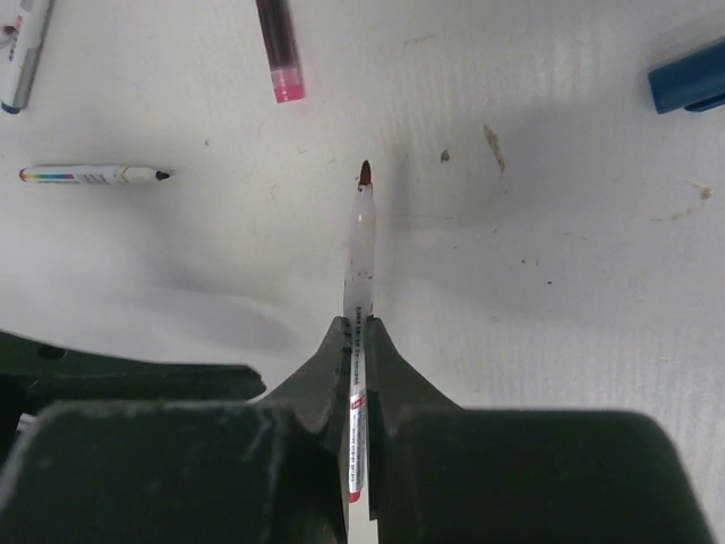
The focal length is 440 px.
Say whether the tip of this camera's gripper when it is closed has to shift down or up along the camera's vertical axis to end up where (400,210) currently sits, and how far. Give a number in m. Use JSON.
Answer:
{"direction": "up", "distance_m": 0.041}

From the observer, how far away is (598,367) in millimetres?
149

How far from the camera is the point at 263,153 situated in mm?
182

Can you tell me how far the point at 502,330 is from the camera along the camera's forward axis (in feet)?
0.530

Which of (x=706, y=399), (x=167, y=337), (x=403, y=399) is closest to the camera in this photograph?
(x=403, y=399)

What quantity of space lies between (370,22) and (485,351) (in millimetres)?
122

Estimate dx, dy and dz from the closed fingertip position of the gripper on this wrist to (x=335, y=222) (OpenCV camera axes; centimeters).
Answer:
(-1.0, -3.9, 3.0)

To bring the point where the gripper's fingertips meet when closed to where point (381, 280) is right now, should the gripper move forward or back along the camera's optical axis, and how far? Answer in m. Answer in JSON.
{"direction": "forward", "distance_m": 0.030}

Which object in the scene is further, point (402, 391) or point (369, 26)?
point (369, 26)

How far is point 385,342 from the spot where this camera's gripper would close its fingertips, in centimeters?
3.4

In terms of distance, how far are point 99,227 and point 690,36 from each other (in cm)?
29.1

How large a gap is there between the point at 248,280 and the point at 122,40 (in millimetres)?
121

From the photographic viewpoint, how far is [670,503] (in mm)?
30

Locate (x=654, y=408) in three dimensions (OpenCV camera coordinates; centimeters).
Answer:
(9.7, 4.4, 14.5)

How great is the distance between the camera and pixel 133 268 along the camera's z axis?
0.876ft

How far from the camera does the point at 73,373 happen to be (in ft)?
0.545

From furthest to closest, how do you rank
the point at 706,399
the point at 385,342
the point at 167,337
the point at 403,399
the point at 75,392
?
the point at 167,337, the point at 75,392, the point at 706,399, the point at 385,342, the point at 403,399

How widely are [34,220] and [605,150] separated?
34.8 cm

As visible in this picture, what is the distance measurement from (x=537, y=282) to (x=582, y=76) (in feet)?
0.209

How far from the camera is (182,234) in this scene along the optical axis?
230 mm

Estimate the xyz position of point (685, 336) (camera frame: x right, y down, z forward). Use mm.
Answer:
(97, 18, 132)

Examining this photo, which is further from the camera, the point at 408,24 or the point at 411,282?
the point at 411,282

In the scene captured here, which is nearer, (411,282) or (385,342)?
(385,342)

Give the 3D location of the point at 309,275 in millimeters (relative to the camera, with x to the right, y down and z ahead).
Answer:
(-24, 0, 198)

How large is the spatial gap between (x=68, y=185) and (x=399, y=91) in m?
0.226

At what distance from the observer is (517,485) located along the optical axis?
0.101ft

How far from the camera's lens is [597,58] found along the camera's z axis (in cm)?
11.5
